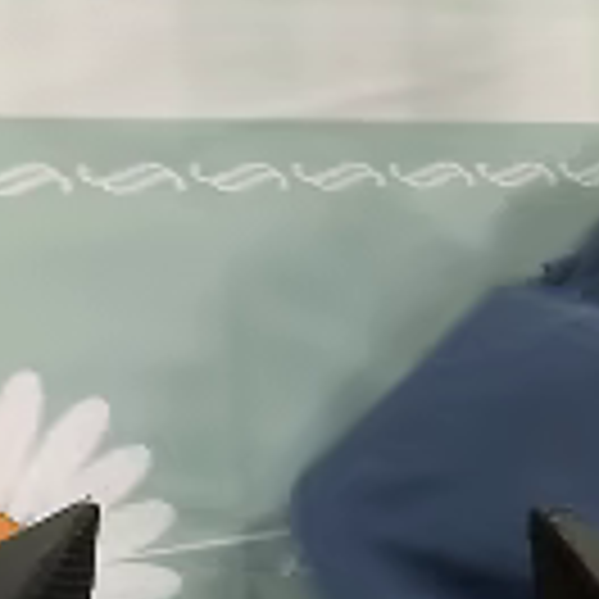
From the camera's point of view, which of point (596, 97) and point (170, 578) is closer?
point (170, 578)

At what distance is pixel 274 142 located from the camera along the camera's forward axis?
356mm

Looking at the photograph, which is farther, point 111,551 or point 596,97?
point 596,97

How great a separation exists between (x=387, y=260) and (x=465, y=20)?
0.304 feet

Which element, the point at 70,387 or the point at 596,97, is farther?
the point at 596,97

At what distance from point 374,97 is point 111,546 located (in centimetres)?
17.1

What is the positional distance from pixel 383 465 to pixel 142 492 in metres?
0.074

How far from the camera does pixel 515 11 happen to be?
397 mm

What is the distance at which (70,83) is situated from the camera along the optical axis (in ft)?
1.092

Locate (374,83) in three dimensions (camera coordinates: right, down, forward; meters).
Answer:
(0.025, -0.072, 0.372)

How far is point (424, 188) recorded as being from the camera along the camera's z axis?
0.375 m

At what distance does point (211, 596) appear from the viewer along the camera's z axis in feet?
1.077

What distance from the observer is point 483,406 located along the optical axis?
1.113 ft

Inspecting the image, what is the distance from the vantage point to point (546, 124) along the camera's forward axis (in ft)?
1.304

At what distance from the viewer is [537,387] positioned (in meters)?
0.338

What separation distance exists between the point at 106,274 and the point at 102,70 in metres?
0.062

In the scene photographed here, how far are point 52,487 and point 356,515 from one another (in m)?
0.092

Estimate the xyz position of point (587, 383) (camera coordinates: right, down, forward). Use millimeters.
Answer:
(90, 26, 337)

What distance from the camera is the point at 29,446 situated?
0.314 metres

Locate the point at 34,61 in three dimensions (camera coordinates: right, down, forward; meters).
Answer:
(-0.078, -0.070, 0.329)

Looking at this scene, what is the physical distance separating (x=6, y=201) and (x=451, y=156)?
151 millimetres
